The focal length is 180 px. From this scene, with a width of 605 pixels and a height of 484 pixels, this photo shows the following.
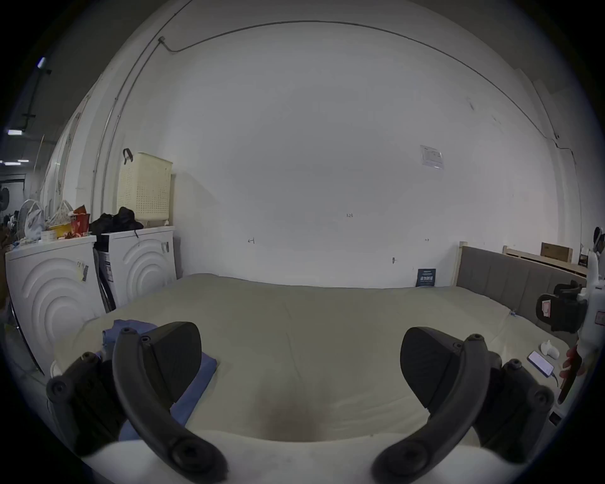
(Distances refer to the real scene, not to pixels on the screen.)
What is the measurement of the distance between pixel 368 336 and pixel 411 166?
1.148 m

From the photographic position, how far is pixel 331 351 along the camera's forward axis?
498 mm

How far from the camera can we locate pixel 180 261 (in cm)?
123.0

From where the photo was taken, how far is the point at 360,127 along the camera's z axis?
1047 millimetres

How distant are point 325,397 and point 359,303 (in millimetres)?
599

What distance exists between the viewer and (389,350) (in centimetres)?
48.1

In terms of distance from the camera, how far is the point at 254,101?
1.058 metres

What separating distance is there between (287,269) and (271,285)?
0.492 feet

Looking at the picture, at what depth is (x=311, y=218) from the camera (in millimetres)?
1137

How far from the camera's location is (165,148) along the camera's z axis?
1136mm

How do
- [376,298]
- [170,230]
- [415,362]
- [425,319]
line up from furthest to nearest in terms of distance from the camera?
[170,230] → [376,298] → [425,319] → [415,362]

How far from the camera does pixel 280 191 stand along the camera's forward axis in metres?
1.129

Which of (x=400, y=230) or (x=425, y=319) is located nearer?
(x=425, y=319)

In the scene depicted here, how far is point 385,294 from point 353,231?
1.463 ft

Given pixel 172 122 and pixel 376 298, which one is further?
pixel 172 122

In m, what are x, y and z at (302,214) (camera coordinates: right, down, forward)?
(-0.006, -0.180, 1.137)

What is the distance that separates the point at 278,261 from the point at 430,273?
114.0 cm

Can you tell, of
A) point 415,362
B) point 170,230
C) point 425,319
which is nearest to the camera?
point 415,362

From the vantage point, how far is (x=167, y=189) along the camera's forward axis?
1059mm

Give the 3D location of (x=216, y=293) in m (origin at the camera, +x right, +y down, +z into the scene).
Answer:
(-0.473, 0.275, 0.880)

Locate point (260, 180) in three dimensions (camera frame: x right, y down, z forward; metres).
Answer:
(-0.286, -0.420, 1.128)

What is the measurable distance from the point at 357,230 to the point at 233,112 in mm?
1293

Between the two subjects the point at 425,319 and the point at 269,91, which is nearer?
the point at 425,319
